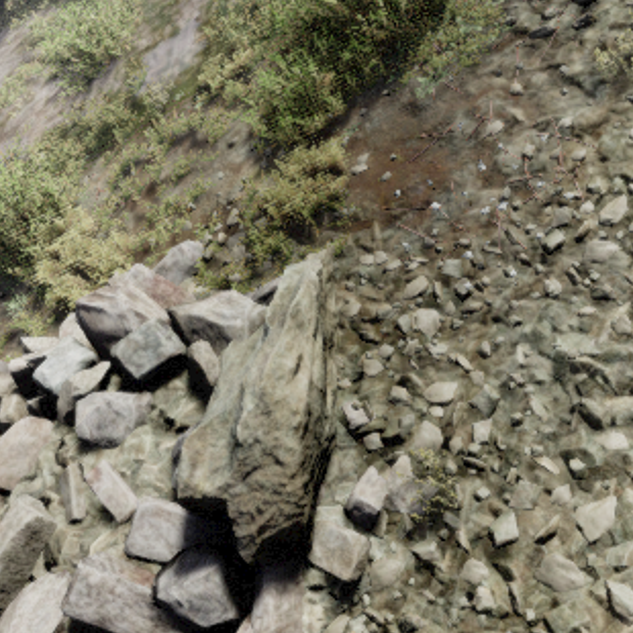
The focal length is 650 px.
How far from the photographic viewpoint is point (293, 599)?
3730 mm

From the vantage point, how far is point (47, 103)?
8.37 metres

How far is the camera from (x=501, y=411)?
3.73m

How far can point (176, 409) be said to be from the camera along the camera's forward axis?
4595 millimetres

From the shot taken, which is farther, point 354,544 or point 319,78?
point 319,78

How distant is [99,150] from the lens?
743cm

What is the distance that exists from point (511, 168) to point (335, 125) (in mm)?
1764

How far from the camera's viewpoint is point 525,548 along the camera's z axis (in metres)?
3.36

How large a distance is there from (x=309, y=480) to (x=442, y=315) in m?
1.39

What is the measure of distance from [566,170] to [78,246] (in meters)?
4.51

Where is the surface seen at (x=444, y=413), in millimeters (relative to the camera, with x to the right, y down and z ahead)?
(784, 590, 3911)

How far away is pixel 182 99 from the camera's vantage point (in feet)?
23.1

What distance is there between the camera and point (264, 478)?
3.45 m

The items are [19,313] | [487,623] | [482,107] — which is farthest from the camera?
[19,313]

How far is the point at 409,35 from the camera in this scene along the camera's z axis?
5.56 m

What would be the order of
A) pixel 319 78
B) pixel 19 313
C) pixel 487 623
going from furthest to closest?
pixel 19 313, pixel 319 78, pixel 487 623

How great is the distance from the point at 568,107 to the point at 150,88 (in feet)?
15.2

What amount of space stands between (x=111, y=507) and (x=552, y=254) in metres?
3.19

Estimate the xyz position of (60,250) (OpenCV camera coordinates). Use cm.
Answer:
(-252, -66, 671)

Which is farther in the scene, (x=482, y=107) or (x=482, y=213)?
(x=482, y=107)

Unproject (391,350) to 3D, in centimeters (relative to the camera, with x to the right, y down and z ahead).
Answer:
(50, 22, 425)

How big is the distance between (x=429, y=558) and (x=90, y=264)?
4204 millimetres

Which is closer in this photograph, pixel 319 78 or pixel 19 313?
pixel 319 78
